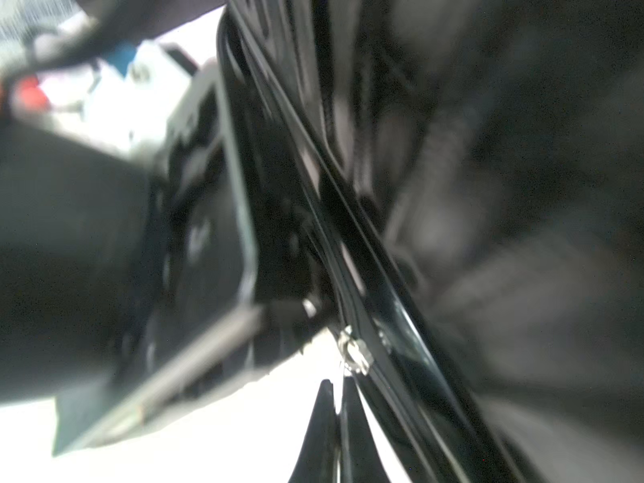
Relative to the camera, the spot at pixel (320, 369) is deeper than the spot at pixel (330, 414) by twelve centimetres.
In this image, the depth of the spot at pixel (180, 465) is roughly eighteen centimetres.
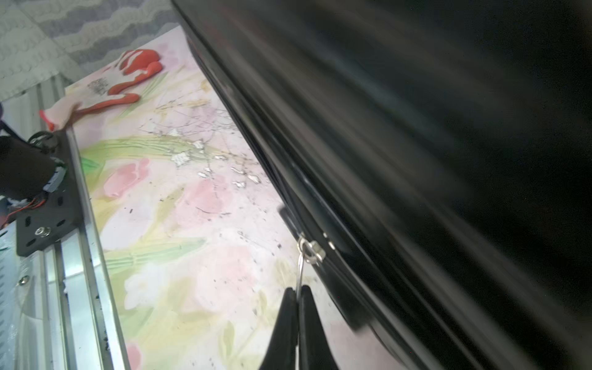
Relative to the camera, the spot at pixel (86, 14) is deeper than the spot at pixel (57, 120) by six centimetres.
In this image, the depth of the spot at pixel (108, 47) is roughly forty-seven centimetres.
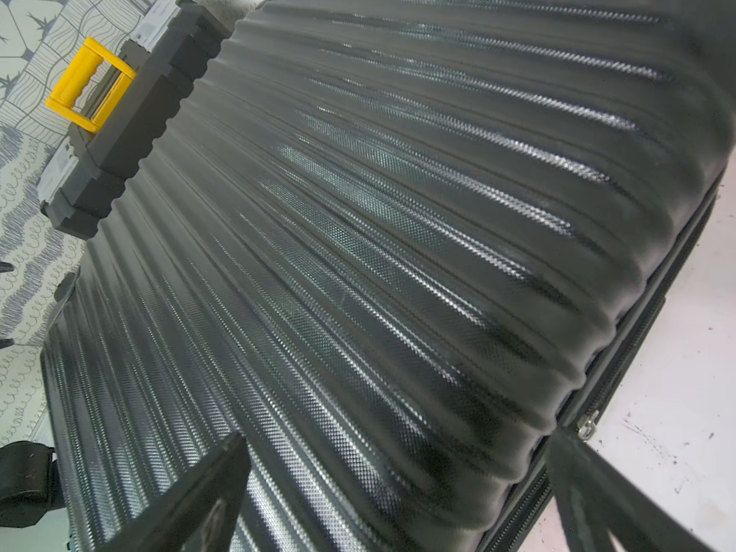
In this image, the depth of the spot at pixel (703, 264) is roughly twenty-four centimetres.
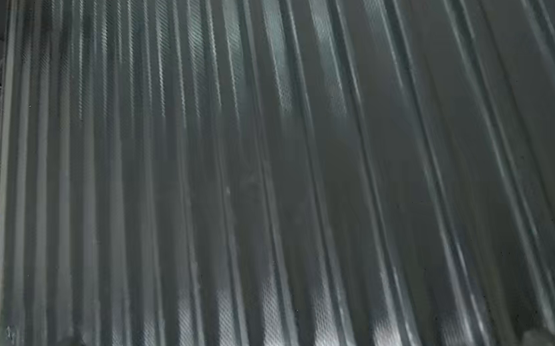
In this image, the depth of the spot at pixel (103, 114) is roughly twenty-two centimetres.
